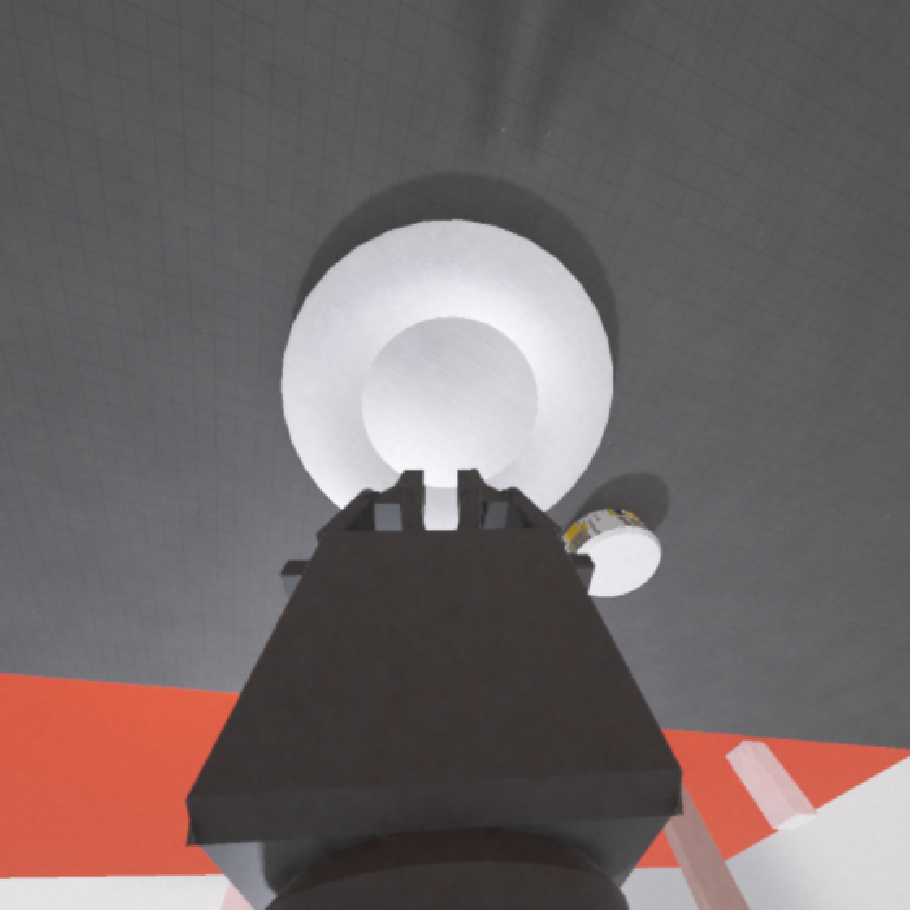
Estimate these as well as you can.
- Wrist camera up/down from the gripper axis toward the plate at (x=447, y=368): up
- the can L-R distance from jaws: 6.0 inches to the right
- gripper tip distance to the spot at (x=28, y=70): 11.5 inches
